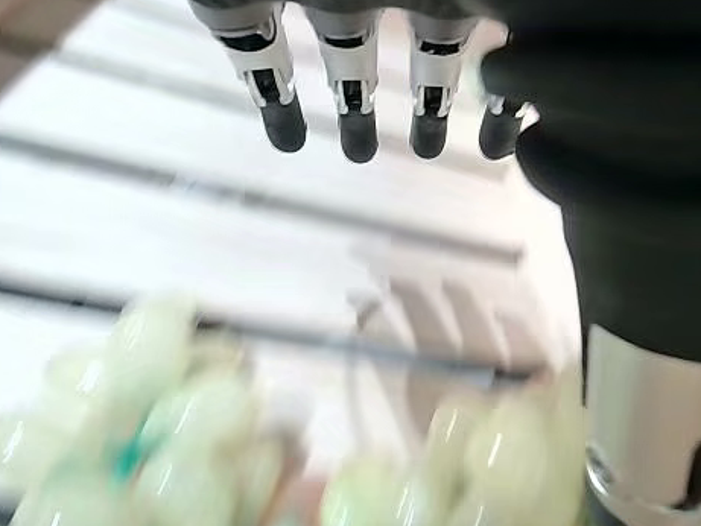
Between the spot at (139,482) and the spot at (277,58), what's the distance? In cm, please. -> They're about 12.1 cm apart.
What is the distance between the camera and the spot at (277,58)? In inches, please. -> 5.3 in, roughly.
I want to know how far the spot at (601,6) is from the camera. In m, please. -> Roughly 0.046 m from the viewpoint.
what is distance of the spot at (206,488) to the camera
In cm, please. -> 13.6 cm.
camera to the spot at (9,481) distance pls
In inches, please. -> The depth is 5.5 in.
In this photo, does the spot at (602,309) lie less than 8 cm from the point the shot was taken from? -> Yes
